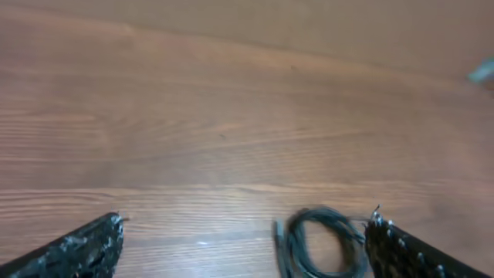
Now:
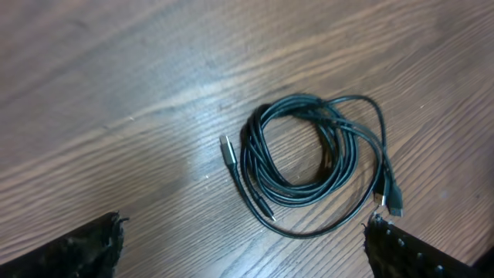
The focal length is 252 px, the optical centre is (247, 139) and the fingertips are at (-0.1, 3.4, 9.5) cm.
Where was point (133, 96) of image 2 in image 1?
[233, 176]
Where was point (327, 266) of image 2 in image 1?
out of view
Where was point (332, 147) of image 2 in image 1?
[350, 255]
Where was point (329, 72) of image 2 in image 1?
[351, 207]
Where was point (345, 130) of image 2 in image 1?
[360, 244]
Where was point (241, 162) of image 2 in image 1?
[285, 241]
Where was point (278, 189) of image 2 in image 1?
[310, 270]
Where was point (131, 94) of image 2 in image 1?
[232, 174]
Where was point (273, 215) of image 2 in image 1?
out of view
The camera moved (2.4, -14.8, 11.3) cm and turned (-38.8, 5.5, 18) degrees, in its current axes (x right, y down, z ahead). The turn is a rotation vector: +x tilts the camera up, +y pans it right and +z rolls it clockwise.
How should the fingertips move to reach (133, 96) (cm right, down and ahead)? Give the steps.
Match in image 1: (233, 176)
Lens distortion: small
Without the rotation = (233, 176) rotated by (38.8, -5.5, -18) degrees = (188, 1)
Disparity in y = 1 - 96 = -95 px
Pixels from centre = 1 - 139 = -138 px
Depth = (focal length · move down - pixels from centre · move ahead) / disparity = (252 · (-14.8) - (-138) · 11.3) / (-95) = (-3729.6 - (-1559.4)) / (-95) = -2170.2 / (-95) = 22.8 cm
Right of the camera = (x - centre x) · depth / focal length = (133 - 247) · 22.8 / 252 = -10.3 cm
Down from the camera = (y - centre y) · depth / focal length = (96 - 139) · 22.8 / 252 = -3.9 cm
From the fingertips = (right, down, depth) - fingertips = (-10.3, -3.9, 22.8) - (-0.1, 3.4, 9.5) = (-10.2, -7.3, 13.3) cm
Between the fingers? no
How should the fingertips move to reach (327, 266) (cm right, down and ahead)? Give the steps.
Match in image 1: out of view, so can't triangulate
Depth by eye ≈ 27.9 cm
Right of the camera = (x - centre x) · depth / focal length = (327 - 247) · 27.9 / 252 = 8.9 cm
Down from the camera = (y - centre y) · depth / focal length = (266 - 139) · 27.9 / 252 = 14.1 cm
From the fingertips = (right, down, depth) - fingertips = (8.9, 14.1, 27.9) - (-0.1, 3.4, 9.5) = (9.0, 10.7, 18.4) cm
Between the fingers? no
